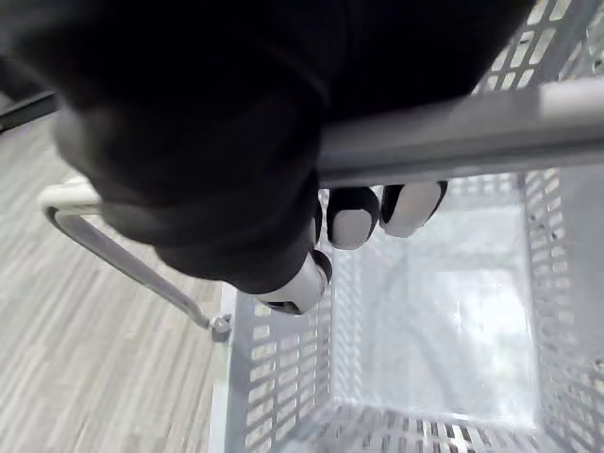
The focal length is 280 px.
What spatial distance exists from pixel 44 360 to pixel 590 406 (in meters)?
1.153

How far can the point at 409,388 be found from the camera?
304 millimetres

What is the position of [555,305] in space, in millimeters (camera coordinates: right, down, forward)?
(228, 59, 248)

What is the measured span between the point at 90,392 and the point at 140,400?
0.531ft

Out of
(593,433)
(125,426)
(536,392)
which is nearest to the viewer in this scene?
(593,433)

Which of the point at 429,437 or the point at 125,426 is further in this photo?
the point at 125,426

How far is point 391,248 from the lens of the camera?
0.343 meters

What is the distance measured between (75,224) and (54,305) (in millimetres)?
1046

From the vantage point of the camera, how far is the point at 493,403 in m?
0.274

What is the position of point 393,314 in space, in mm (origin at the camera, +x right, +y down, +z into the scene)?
(114, 89, 331)

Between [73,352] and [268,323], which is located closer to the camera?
[268,323]

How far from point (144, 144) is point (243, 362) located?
7.97 inches

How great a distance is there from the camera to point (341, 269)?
35.6cm

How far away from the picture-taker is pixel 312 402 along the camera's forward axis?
0.967ft

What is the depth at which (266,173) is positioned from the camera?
0.172 feet

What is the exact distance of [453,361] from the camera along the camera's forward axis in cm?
29.9

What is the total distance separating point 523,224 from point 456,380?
17.2cm

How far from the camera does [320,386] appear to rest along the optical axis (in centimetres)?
31.1

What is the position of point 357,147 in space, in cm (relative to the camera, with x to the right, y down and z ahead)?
(1.4, -2.1, 6.6)

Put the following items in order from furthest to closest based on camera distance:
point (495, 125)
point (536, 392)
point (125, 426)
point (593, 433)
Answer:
point (125, 426) → point (536, 392) → point (593, 433) → point (495, 125)

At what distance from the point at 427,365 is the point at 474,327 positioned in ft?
0.210

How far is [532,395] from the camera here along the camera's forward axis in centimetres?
26.2
